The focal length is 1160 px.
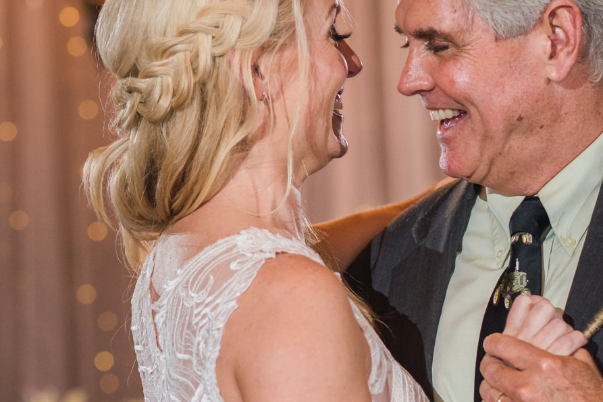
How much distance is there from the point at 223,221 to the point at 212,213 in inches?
1.2

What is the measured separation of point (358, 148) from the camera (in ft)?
22.0

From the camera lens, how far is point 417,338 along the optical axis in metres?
2.12

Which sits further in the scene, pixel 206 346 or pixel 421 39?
pixel 421 39

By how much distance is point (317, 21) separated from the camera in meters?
1.86

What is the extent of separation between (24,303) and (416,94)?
462 cm

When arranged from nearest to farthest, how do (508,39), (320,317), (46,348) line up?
(320,317) < (508,39) < (46,348)

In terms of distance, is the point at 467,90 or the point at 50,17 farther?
the point at 50,17

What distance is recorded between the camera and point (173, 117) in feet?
5.85

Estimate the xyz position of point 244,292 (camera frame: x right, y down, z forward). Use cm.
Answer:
(-8, 13, 160)

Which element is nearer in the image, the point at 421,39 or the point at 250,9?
the point at 250,9

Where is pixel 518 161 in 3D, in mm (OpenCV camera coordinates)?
(393, -70, 2105)

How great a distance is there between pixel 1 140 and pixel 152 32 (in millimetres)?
4877

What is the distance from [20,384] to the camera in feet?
20.8

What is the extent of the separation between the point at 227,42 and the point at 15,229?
4.93m

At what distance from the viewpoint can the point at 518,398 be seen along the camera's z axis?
1677 mm

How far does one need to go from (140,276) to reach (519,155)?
0.72 meters

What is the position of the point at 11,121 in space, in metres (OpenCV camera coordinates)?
(-1.60, -0.44, 6.46)

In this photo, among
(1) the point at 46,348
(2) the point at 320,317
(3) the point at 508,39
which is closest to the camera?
(2) the point at 320,317

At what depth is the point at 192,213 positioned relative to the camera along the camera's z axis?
1806 mm

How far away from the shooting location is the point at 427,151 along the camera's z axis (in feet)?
22.2

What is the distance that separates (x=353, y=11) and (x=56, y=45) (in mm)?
1700

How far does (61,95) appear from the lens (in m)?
6.50
